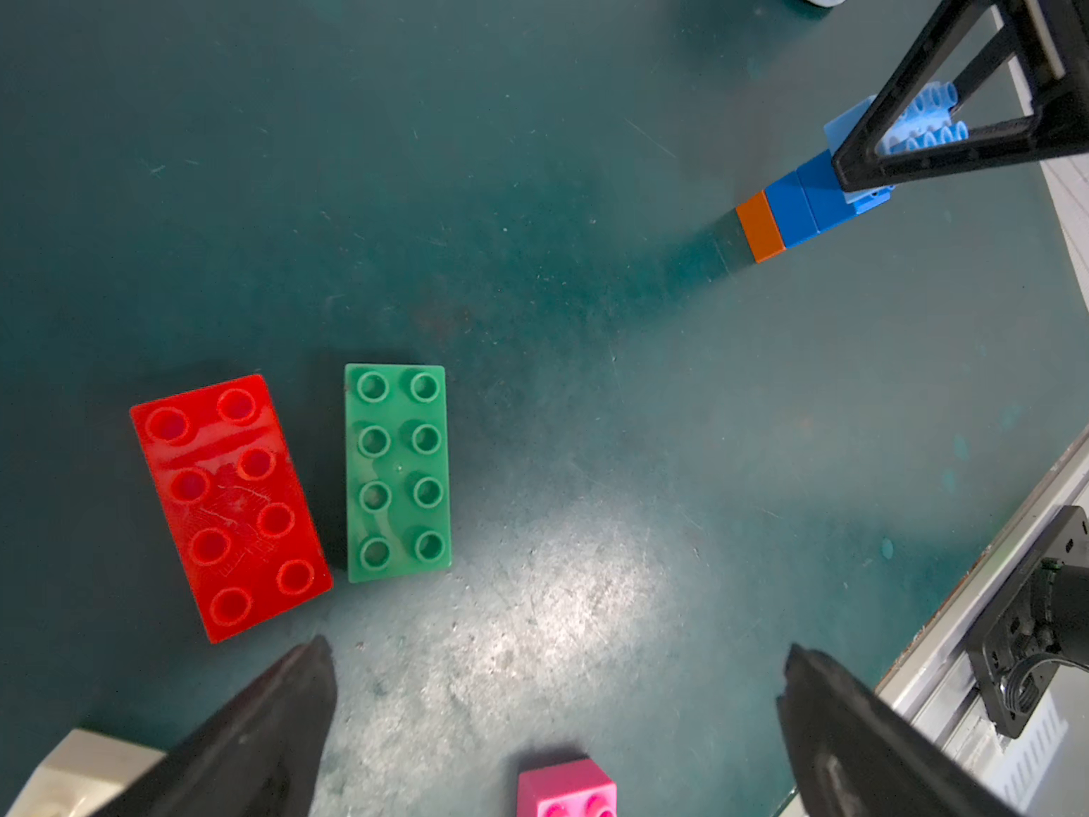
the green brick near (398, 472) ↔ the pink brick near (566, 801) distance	0.119 metres
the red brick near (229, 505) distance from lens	0.132 metres
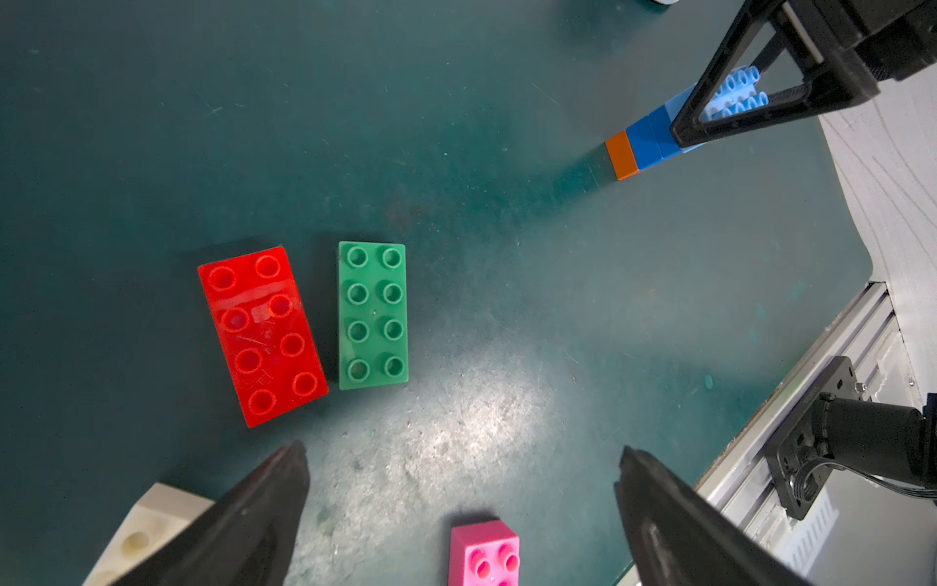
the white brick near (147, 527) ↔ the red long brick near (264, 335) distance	0.068 metres
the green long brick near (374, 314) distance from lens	0.152 metres
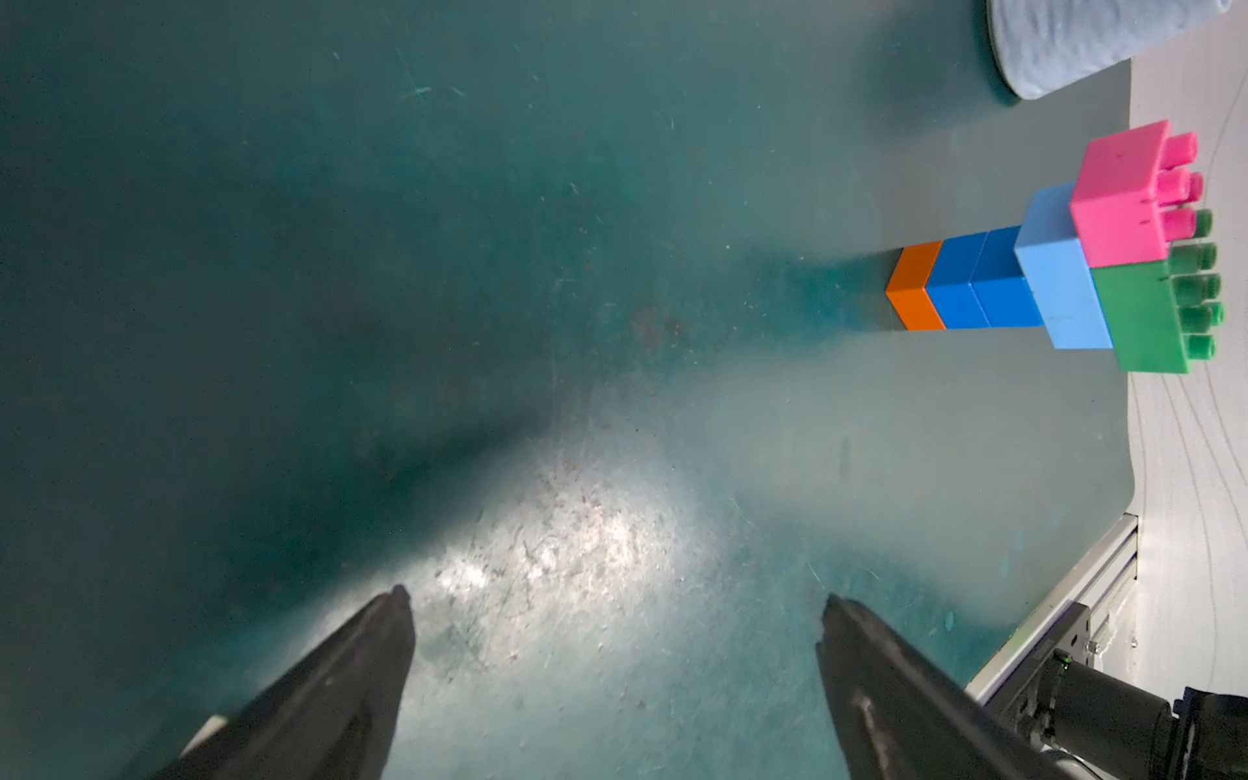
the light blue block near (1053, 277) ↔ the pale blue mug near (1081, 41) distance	0.184 metres
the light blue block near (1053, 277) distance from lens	0.175 metres
